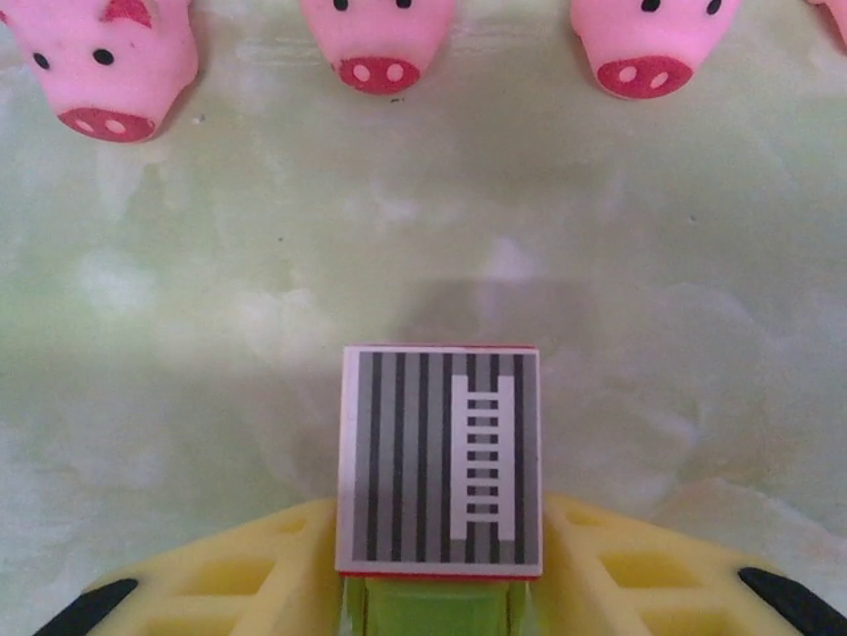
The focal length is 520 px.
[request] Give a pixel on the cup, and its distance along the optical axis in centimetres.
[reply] Not in frame
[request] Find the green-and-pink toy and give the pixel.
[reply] No green-and-pink toy in this image
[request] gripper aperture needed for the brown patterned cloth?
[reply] No brown patterned cloth in this image
